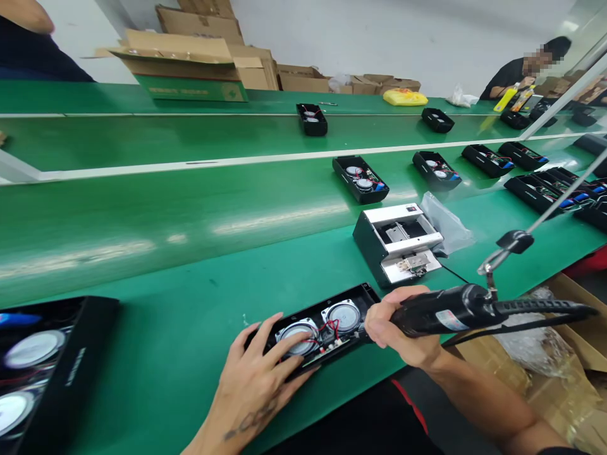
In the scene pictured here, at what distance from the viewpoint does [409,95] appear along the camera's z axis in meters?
1.051

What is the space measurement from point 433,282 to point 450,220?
0.222 metres

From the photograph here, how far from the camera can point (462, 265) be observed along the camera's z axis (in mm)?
415

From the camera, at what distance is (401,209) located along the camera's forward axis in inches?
14.23

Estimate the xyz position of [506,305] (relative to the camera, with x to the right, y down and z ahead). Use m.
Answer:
(0.131, 0.070, 0.098)

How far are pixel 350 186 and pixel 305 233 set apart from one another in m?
0.224

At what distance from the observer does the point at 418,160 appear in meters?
0.648

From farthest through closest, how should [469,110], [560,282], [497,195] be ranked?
[469,110]
[560,282]
[497,195]

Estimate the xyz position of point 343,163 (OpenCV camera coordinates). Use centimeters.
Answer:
(12.3, -27.2, 63.0)

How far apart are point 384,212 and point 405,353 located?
28.2 centimetres

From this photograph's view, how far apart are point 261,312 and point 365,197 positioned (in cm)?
42.6

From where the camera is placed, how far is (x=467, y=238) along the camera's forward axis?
0.287 meters

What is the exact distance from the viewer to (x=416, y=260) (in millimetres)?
331

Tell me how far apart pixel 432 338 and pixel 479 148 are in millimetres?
1006

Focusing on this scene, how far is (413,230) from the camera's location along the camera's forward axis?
40.5 centimetres

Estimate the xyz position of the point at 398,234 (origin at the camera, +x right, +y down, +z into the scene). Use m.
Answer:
(0.181, 0.020, 0.361)

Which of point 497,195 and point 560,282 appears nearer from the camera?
point 497,195

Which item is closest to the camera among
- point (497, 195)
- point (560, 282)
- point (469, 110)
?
point (497, 195)

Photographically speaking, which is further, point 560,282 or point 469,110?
point 469,110

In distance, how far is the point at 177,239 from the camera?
59.9cm

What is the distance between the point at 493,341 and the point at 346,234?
2.897 ft

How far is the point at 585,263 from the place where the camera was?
2.379 ft
